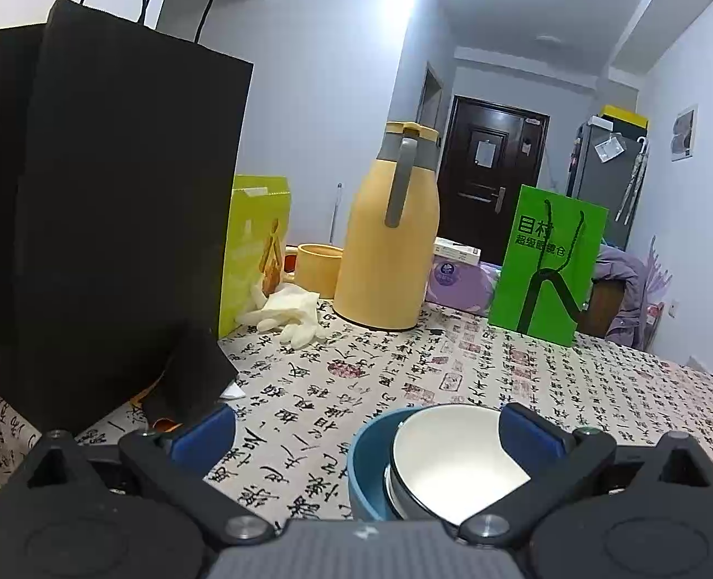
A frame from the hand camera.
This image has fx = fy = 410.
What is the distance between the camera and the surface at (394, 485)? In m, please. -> 0.211 m
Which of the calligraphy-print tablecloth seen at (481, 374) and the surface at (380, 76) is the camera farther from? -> the surface at (380, 76)
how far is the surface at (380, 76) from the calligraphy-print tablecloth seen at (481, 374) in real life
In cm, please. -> 281.8 cm
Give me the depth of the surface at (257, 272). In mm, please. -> 571 mm
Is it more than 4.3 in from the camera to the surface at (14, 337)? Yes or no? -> yes
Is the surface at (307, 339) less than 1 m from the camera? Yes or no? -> yes
